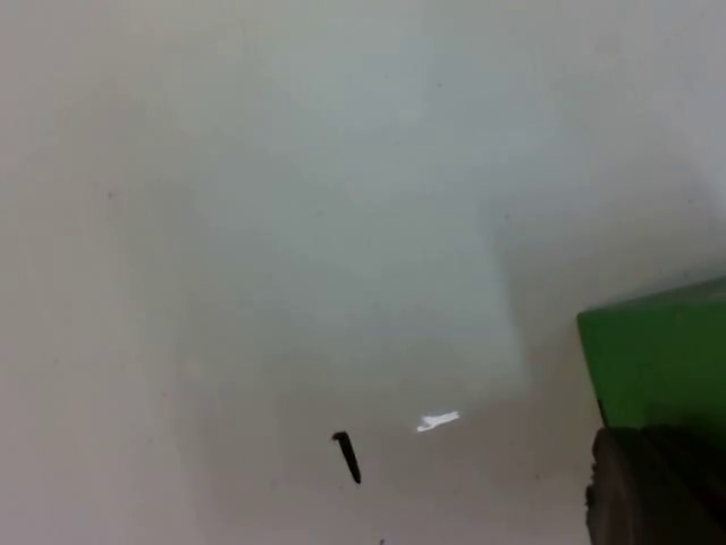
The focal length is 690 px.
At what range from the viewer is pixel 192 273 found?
135mm

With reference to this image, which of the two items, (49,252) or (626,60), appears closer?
(49,252)

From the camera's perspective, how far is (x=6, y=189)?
13.0 cm

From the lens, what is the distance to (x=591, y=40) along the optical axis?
157 mm

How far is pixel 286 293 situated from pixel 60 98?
0.057 meters

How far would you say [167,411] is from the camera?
131mm

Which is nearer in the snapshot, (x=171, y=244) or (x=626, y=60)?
(x=171, y=244)

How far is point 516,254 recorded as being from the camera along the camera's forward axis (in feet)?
0.485

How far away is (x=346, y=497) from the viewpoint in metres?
0.135

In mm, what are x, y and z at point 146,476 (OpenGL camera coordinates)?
(-41, -35, -129)

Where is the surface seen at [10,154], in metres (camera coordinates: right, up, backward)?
(-0.067, 0.024, -0.131)

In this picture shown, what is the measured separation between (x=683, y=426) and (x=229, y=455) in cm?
8.0

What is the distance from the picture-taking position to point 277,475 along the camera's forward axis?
133mm

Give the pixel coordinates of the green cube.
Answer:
[658,351]

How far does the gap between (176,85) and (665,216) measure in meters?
0.108

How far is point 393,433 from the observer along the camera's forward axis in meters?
0.138

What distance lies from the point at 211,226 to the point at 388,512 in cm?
6.6

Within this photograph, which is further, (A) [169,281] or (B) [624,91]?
(B) [624,91]
